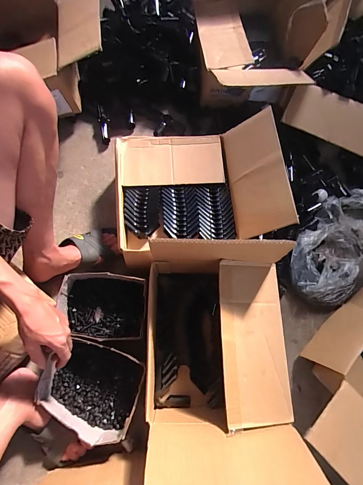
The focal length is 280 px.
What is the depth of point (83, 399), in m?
0.549
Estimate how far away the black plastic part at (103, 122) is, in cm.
85.6
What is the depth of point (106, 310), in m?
0.619
